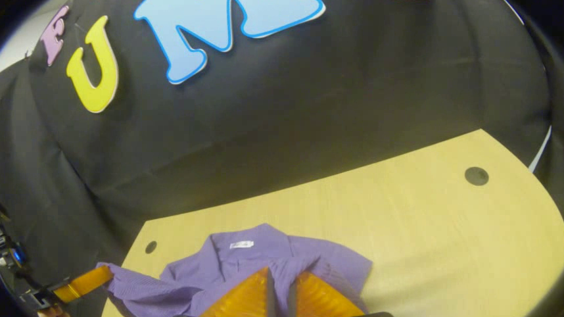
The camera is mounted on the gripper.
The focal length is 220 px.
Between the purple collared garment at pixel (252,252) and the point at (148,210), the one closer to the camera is the purple collared garment at pixel (252,252).
